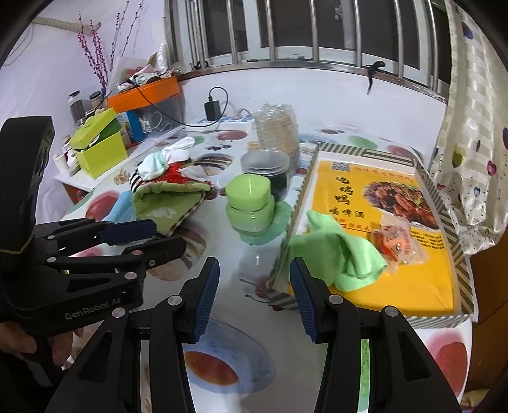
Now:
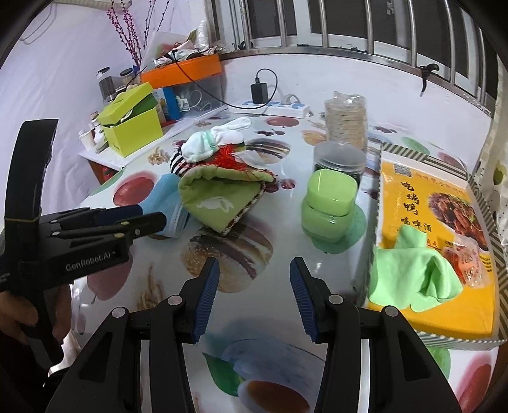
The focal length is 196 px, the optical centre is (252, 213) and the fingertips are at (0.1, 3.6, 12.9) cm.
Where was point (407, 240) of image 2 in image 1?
[314, 223]
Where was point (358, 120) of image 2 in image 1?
[283, 127]
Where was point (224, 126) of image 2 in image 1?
[171, 146]
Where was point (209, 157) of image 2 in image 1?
[161, 174]
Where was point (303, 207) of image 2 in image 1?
[227, 208]
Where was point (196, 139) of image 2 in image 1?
[150, 159]
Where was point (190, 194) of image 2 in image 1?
[141, 206]
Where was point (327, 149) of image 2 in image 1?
[254, 157]
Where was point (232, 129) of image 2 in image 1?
[178, 149]
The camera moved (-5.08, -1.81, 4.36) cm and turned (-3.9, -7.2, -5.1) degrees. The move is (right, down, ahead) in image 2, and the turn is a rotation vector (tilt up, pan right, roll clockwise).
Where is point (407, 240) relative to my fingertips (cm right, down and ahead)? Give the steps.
In image 1: (314, 223)
Lens distortion: too large to triangulate
Estimated depth ~ 12.4 cm
Right of the camera ~ 12.9 cm
Down from the camera ~ 2.2 cm
From the fingertips = (right, down, depth) - fingertips = (12.9, 2.2, 12.4) - (0.1, 3.6, 12.9) = (12.8, -1.4, -0.5) cm
Between the fingers? no
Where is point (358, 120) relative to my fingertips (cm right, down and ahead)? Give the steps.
In image 1: (283, 127)
Lens distortion: too large to triangulate
Estimated depth ~ 21.4 cm
Right of the camera ~ 14.3 cm
Down from the camera ~ -12.5 cm
From the fingertips = (right, down, depth) - fingertips = (14.3, -12.5, 21.4) - (0.1, 3.6, 12.9) = (14.2, -16.1, 8.5) cm
Between the fingers? no
